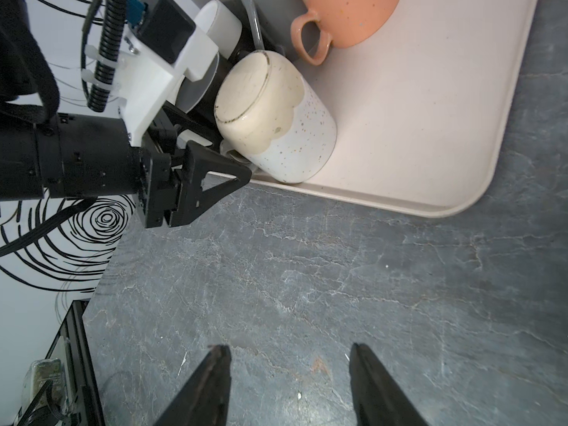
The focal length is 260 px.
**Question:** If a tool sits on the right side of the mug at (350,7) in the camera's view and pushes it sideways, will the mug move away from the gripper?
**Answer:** no

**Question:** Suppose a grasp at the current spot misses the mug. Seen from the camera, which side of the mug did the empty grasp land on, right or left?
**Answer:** left

